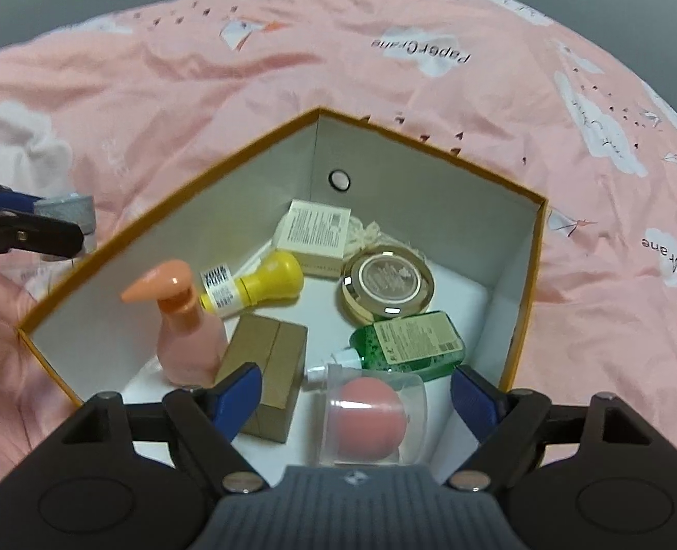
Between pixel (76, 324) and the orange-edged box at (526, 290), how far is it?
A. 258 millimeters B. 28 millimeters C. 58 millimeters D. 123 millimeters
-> A
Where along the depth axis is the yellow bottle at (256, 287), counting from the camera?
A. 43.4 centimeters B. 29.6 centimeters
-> B
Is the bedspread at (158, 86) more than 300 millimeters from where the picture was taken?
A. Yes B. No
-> A
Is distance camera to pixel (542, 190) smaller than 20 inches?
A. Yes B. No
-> A
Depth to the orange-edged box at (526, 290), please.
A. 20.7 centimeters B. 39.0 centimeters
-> A
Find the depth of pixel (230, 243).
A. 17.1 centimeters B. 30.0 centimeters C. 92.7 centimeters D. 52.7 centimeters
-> B
